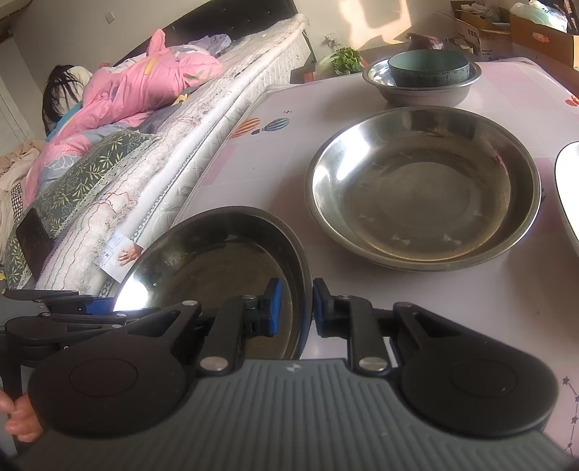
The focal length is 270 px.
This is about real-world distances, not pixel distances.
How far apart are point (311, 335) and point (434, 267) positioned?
0.084m

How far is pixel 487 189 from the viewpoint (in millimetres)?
185

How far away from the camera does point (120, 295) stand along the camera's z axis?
0.637ft

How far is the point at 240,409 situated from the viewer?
0.138 feet

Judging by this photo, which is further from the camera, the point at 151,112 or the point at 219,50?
the point at 219,50

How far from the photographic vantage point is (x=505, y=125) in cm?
23.5

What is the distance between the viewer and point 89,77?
101.7 centimetres

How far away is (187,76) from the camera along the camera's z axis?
0.715 m

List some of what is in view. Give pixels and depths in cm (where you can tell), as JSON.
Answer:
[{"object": "dark green bowl", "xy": [429, 67]}, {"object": "smaller steel bowl", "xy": [422, 92], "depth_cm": 25.9}, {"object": "pink quilt", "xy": [138, 86], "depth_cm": 65.3}]

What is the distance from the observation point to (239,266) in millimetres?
202

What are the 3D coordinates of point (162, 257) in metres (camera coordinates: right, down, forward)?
(-0.115, 0.032, 0.216)

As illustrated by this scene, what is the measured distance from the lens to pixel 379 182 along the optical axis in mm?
241

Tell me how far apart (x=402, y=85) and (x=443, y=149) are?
0.115 metres

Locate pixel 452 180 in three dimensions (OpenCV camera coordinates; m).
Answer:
(0.143, -0.036, 0.212)

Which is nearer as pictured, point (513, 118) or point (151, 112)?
point (513, 118)

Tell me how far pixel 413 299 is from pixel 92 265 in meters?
0.358

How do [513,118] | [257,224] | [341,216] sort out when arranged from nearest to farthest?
1. [257,224]
2. [341,216]
3. [513,118]

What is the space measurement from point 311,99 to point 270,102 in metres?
0.097
